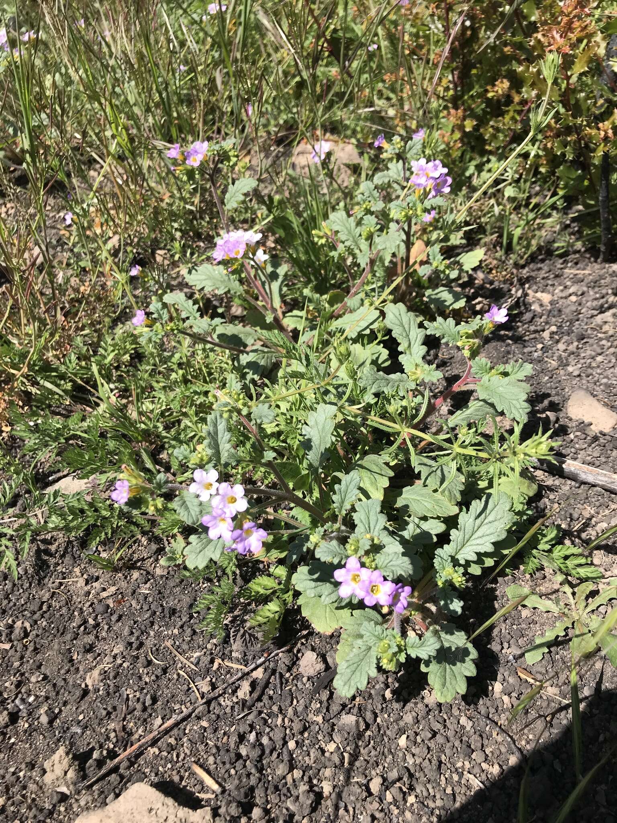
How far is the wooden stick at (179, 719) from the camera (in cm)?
32.6
